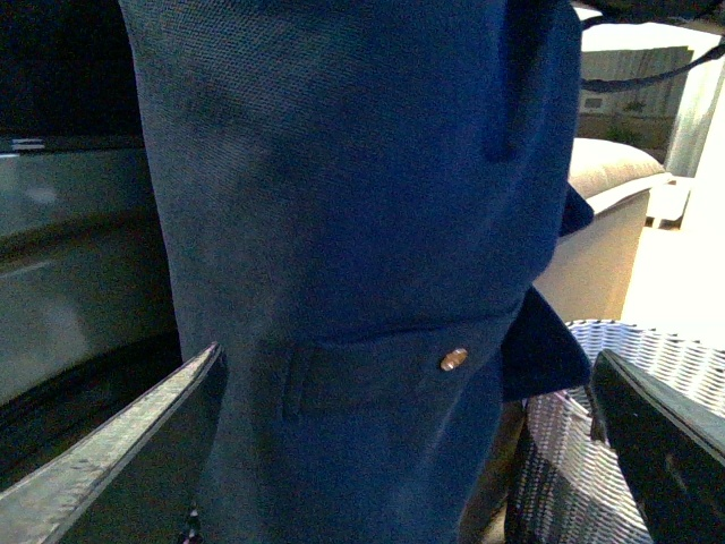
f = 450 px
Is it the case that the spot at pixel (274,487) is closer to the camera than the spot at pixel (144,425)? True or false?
False
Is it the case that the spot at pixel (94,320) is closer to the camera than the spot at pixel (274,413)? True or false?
False
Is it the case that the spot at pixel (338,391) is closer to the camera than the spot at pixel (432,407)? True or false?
True
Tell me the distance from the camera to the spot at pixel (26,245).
0.165 m
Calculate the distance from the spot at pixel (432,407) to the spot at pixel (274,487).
0.064 m
